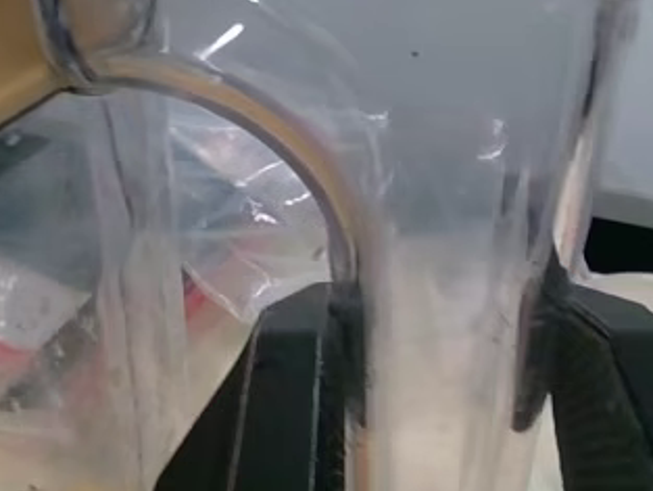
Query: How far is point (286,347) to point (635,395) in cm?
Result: 3.1
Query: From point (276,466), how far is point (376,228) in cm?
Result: 3.1
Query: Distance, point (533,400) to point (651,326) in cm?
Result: 2.0
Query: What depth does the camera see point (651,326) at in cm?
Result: 7.9
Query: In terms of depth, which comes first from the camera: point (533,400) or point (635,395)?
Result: point (635,395)
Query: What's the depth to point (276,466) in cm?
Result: 6.4
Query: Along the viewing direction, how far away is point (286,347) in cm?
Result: 7.6
